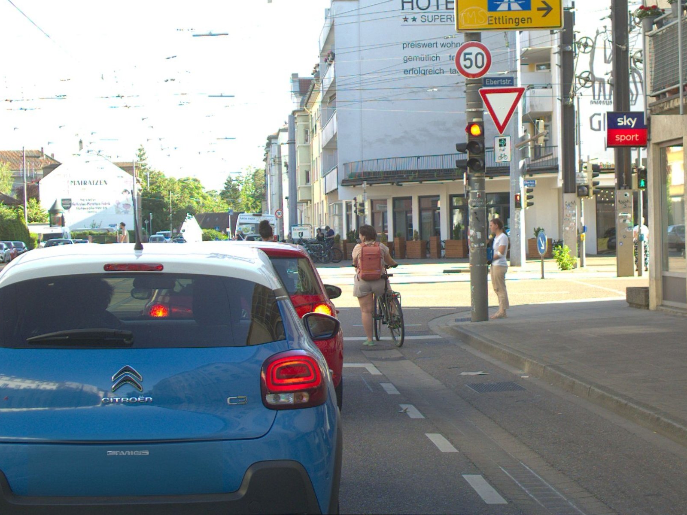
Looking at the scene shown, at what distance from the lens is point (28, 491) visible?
5.49m

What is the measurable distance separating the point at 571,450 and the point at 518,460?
0.45 meters

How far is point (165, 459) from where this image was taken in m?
5.53

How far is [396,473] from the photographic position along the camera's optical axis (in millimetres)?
9460

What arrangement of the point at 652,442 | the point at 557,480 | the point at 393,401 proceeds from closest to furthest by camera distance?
1. the point at 557,480
2. the point at 652,442
3. the point at 393,401

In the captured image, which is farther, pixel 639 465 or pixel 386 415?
pixel 386 415

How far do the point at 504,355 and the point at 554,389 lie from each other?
11.7 feet

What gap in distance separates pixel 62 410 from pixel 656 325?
1556 centimetres

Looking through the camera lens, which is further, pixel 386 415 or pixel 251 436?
pixel 386 415

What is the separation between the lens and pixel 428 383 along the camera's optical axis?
15694mm

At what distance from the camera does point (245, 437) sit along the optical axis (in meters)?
5.60

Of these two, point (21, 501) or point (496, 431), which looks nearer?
point (21, 501)

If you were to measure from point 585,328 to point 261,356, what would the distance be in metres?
14.7

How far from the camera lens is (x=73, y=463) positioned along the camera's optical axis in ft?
18.2

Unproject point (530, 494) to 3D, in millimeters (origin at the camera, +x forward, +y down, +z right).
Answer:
(8826, 1412, 1123)

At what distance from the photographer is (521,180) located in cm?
6799

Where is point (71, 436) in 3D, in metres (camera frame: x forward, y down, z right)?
(5.52, 0.67, -1.02)

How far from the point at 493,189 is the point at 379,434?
58.1 m

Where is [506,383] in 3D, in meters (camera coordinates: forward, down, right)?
(15.16, 1.29, 1.68)

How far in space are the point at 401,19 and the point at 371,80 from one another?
3.39 metres

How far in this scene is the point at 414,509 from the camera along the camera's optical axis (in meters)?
8.35

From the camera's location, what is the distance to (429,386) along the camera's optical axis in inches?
603

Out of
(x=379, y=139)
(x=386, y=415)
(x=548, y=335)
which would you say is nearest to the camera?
(x=386, y=415)
